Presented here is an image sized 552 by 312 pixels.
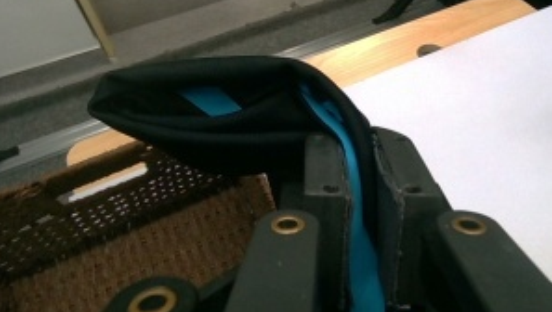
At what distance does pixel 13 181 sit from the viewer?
1235 mm

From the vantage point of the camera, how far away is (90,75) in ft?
4.805

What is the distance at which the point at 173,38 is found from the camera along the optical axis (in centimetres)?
158.0

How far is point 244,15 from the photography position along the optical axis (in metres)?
1.645

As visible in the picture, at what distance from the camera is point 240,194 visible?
0.463 meters

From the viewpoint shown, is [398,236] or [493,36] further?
[493,36]

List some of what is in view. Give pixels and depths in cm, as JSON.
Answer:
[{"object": "brown wicker basket", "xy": [32, 257], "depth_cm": 41.9}]

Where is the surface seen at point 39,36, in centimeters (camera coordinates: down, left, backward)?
(-38.8, 75.6, -134.3)

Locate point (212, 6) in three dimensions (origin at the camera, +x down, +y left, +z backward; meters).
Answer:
(-0.628, 0.261, -1.685)

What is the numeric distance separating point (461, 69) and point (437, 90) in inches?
2.49

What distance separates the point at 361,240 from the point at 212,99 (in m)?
0.061

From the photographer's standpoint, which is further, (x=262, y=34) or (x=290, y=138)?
(x=262, y=34)

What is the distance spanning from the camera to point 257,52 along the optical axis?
5.019 feet

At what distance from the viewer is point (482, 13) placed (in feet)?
2.220

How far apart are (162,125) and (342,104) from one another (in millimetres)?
52

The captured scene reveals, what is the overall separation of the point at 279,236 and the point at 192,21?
5.569 feet

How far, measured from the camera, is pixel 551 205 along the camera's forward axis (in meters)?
0.440

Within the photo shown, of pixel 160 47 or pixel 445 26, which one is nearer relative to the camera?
pixel 445 26
